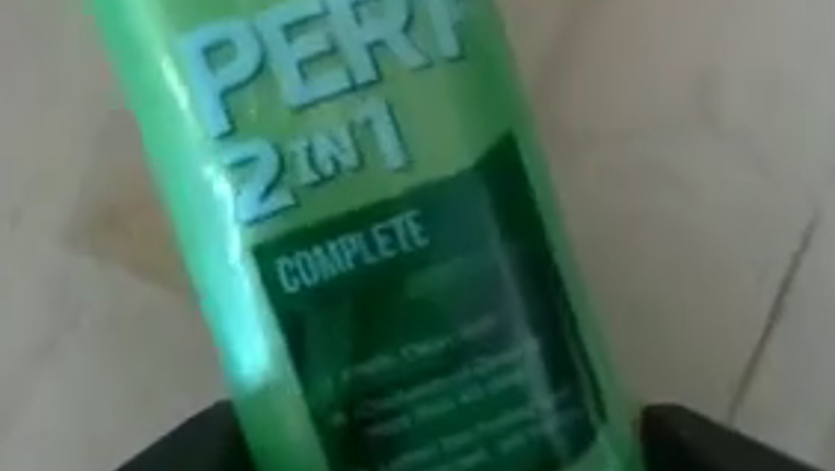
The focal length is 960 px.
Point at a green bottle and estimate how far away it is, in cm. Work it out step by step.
Position in the image: (401, 294)
Edge pixels: (179, 245), (532, 132)
Size in the image = sqrt((532 - 179)^2 + (245 - 132)^2) = 371 px
Physical size ≈ 3.1 cm
Depth = focal length * physical size / size in the image = 960 * 3.1 / 371 = 8.0 cm
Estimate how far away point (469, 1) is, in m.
0.08
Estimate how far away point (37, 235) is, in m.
0.10
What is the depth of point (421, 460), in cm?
7.6
